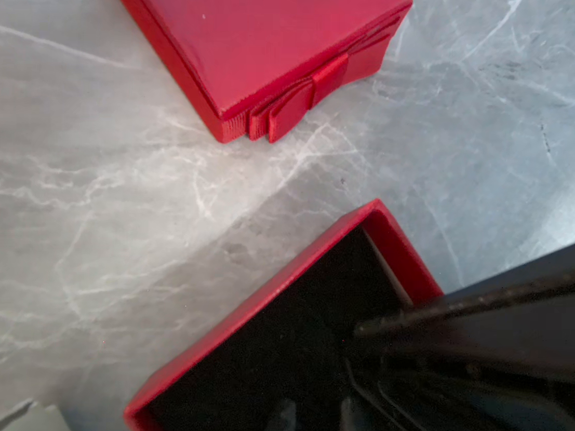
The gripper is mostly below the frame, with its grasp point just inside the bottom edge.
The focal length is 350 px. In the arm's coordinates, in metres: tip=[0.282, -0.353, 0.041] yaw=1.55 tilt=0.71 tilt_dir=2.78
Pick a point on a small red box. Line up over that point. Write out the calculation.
Small red box: at (269, 3)
Going straight down, the gripper lands at: (311, 406)
Error right in the image ≈ -0.016 m
Error up in the image ≈ 0.118 m
Image right, in the arm's axes = (cos(yaw), sin(yaw)) = (cos(1.55), sin(1.55)) = (0.021, 1.000)
Image up, in the arm's axes = (-sin(yaw), cos(yaw)) = (-1.000, 0.021)
Move = error right × image right + error up × image up = -0.016 × (0.021, 1.000) + 0.118 × (-1.000, 0.021) = (-0.118, -0.014) m
Goal = tip + move = (0.282, -0.353) + (-0.118, -0.014) = (0.164, -0.367) m
Distance to move = √((-0.118)² + (-0.014)²) = 0.119 m
Lined up already (within 0.02 m)? 0.119 ≥ 0.02, so no
